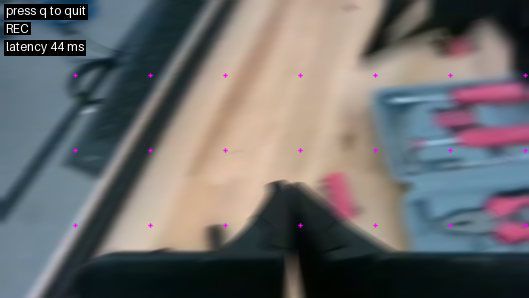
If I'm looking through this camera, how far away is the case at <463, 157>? Roughly 0.302 m.
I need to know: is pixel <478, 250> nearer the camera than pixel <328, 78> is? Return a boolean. true
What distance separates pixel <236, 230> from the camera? Estimated at 0.293 m.
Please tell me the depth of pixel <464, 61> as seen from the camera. Roughly 0.377 m from the viewpoint.
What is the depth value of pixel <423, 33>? 0.186 m from the camera.
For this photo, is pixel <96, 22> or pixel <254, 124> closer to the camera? It looks like pixel <254, 124> is nearer.
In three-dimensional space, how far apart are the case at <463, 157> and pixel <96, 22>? Roughly 1.887 m.
